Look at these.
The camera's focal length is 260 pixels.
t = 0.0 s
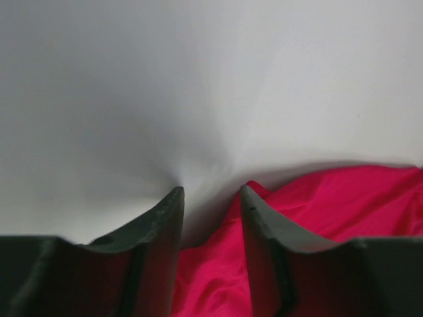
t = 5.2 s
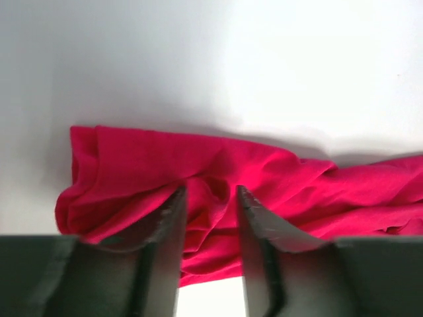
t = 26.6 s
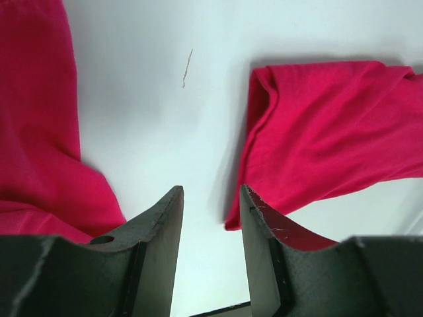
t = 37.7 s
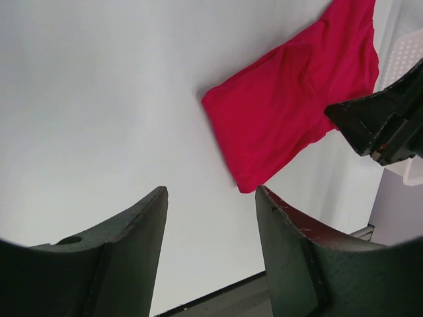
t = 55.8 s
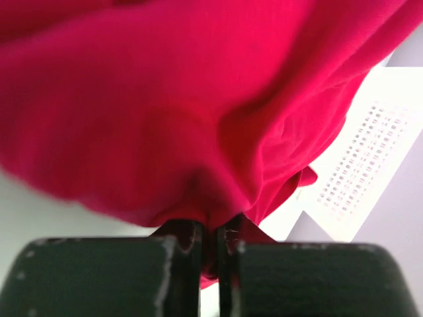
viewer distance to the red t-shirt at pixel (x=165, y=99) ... 0.10 m
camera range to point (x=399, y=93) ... 0.40 m
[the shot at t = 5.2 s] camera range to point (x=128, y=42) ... 0.10 m
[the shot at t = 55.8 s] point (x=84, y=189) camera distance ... 0.11 m
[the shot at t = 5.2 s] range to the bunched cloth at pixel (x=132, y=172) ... 0.13 m
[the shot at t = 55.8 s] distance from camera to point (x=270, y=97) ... 0.12 m
